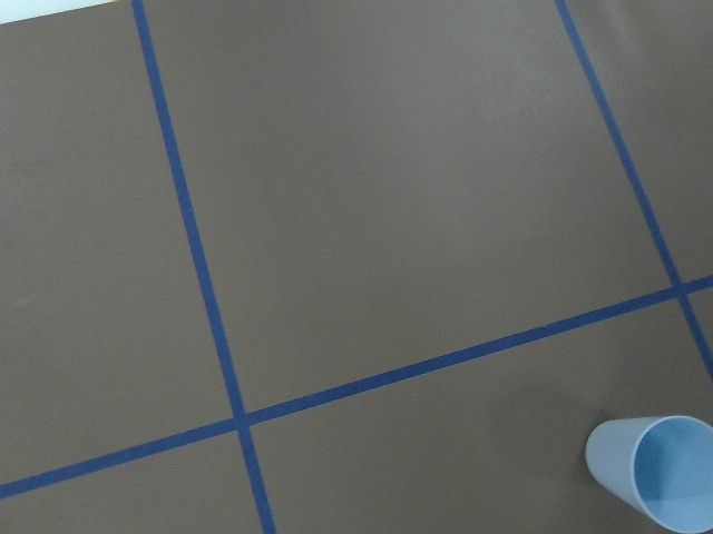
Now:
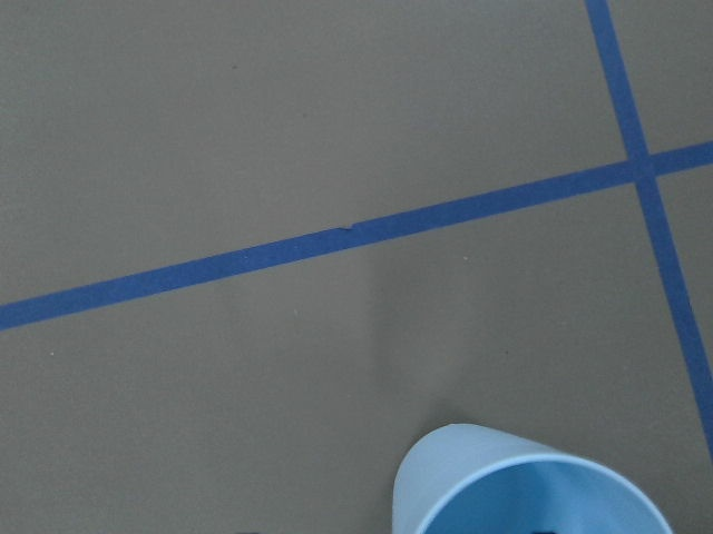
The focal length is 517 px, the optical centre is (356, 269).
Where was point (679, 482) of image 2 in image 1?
out of view
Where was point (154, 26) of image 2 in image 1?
[524, 188]
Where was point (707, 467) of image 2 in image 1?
out of view
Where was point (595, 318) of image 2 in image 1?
out of view
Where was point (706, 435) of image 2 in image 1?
out of view
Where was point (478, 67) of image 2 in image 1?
[694, 197]
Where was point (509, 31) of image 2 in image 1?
[708, 177]
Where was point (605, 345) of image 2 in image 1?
out of view
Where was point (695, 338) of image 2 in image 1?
out of view
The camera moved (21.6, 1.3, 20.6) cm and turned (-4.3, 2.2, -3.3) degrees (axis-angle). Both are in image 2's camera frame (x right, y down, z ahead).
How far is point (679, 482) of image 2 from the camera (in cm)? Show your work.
Same point in image 1: out of view, so can't triangulate
Depth by eye: about 22.3 cm
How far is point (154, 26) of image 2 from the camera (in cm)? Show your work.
Same point in image 1: (524, 188)
Lens distortion: small
With the camera's turn undone = (524, 188) rotated by (4.3, -2.2, 3.3) degrees = (510, 158)
Parallax in x = 510 - 154 = 356 px
Pixels from centre = 510 - 356 = 154 px
Depth = (focal length * move right - pixels from centre * move ahead) / parallax = (517 * 21.6 - 154 * 20.6) / 356 = (11167.2 - 3172.4) / 356 = 7994.8 / 356 = 22.5 cm
